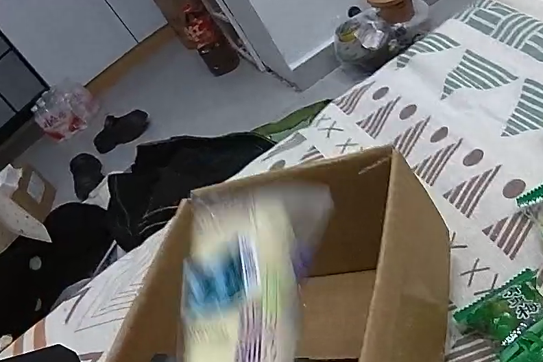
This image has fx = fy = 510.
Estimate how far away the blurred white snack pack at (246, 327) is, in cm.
14.6
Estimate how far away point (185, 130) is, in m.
1.68
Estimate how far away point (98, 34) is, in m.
2.31
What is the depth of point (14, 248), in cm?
114.5
